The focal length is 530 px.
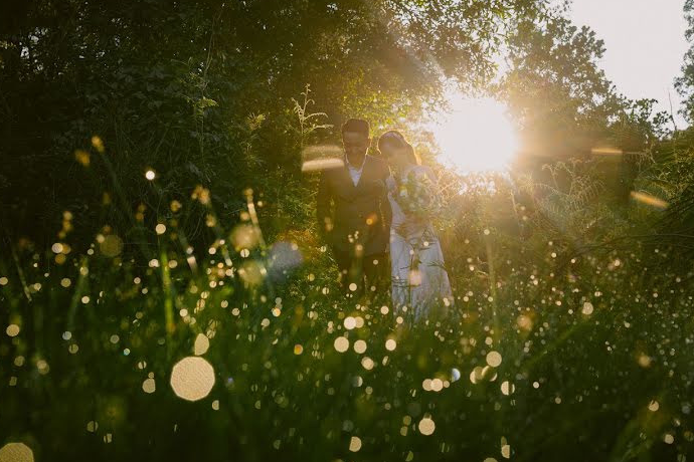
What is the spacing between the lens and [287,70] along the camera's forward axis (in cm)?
1068

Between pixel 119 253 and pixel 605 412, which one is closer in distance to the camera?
pixel 605 412

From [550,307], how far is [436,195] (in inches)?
66.5

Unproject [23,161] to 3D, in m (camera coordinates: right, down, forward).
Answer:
(-3.40, -0.75, 5.72)

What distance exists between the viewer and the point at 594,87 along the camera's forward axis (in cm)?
4332

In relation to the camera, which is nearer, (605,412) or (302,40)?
(605,412)

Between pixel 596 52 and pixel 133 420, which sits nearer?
pixel 133 420

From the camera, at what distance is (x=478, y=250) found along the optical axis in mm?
7859

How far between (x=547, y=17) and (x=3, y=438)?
45.4 feet

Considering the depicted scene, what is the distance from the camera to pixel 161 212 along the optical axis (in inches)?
239

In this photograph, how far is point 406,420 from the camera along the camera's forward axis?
69.1 inches

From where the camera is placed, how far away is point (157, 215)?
6.03 meters

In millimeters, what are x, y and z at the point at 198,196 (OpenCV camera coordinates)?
(-1707, -408, 6172)

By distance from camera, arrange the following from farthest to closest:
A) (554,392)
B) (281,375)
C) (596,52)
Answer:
(596,52), (554,392), (281,375)

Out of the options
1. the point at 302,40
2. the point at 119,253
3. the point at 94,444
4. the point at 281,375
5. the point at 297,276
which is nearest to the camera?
the point at 94,444

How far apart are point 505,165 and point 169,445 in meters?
6.03

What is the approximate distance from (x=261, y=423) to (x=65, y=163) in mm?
5293

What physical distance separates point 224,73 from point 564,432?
24.4 ft

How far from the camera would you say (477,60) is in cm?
1290

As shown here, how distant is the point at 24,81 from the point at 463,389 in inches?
240

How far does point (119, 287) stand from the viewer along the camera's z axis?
3.14 metres

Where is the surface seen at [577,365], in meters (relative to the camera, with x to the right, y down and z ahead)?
(1.28, 0.74, 2.88)

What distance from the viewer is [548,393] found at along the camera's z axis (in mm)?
2534
